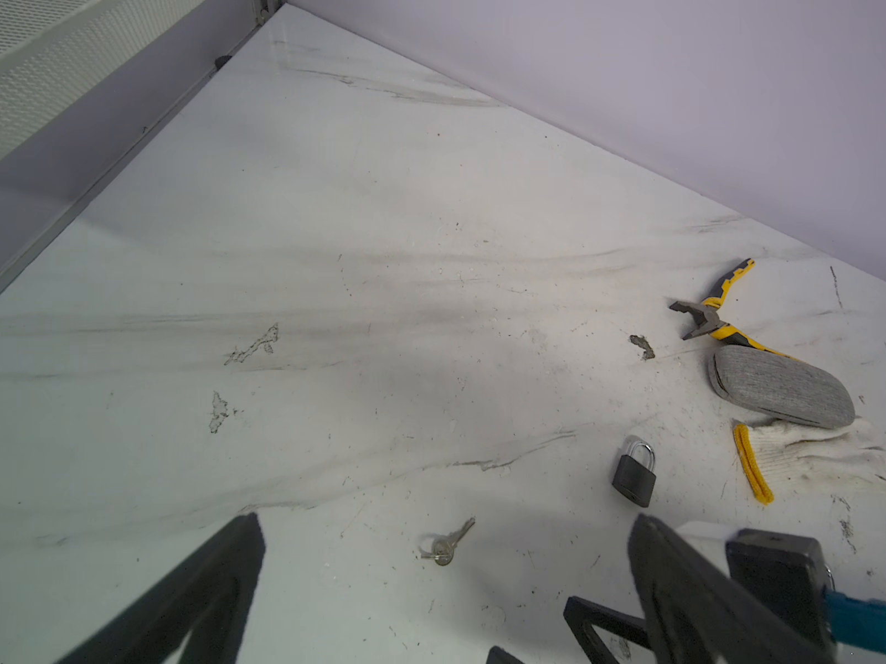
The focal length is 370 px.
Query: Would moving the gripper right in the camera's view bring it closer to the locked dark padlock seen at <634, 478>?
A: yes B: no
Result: A
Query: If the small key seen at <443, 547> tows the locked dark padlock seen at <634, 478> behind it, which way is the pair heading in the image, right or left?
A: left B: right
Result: A
